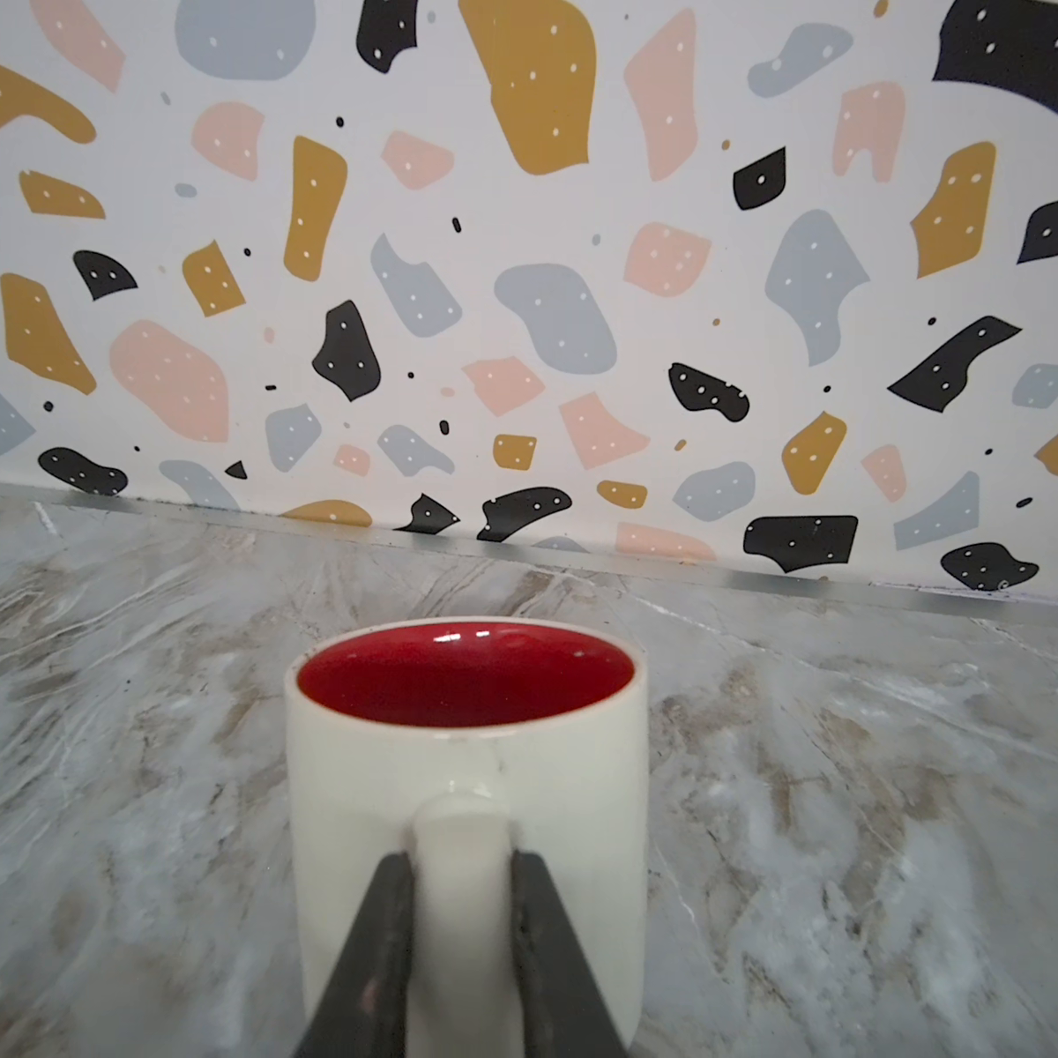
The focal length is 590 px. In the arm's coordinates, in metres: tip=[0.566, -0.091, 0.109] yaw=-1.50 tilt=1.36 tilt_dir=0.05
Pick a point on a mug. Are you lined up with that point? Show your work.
Mug: pixel (473, 762)
Spot straight below the gripper: (473, 886)
Gap right in the picture ≈ -0.001 m
Gap up in the picture ≈ 0.012 m
Picture right, in the arm's axes = (cos(yaw), sin(yaw)) = (cos(-1.50), sin(-1.50)) = (0.071, -0.997)
Picture up, in the arm's axes = (-sin(yaw), cos(yaw)) = (0.997, 0.071)
Move = gap right × picture right + gap up × picture up = -0.001 × (0.071, -0.997) + 0.012 × (0.997, 0.071) = (0.012, 0.002) m
Goal = tip + move = (0.566, -0.091) + (0.012, 0.002) = (0.578, -0.089) m
Length of the move = √(0.012² + 0.002²) = 0.012 m
Lined up (within 0.02 m)? 0.012 < 0.02, so yes
